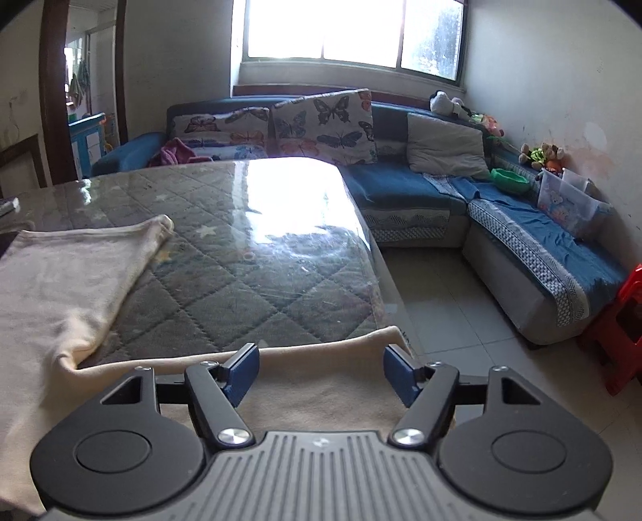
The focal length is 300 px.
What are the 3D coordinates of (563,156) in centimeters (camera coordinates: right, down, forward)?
(153.7, -77.1, 129.1)

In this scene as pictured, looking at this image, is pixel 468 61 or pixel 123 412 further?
pixel 468 61

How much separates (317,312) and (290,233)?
0.395 ft

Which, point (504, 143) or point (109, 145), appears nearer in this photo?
point (504, 143)

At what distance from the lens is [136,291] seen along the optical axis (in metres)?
0.220

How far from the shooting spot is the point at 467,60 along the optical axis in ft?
6.648

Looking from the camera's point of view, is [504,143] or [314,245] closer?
[314,245]

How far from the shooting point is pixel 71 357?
13.9 cm

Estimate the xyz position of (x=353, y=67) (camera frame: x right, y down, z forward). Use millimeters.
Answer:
(280, -1801, 2061)

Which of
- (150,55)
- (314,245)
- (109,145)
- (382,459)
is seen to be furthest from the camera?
(109,145)

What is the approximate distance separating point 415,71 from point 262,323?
2928mm

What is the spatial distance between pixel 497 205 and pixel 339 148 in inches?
37.34

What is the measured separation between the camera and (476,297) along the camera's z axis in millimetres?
1298

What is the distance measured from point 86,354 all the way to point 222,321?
0.107m

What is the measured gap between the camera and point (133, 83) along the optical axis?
1382mm

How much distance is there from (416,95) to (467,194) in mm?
1479

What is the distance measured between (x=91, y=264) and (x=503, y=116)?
2.643 m

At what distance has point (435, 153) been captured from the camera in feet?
5.614

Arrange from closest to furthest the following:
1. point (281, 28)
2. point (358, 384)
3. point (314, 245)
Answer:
point (358, 384) < point (314, 245) < point (281, 28)

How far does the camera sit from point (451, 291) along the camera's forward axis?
1325mm

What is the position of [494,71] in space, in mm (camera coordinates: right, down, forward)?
(1465, -1752, 1737)

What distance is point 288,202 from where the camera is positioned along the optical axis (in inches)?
14.67

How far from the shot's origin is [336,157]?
1.642 m
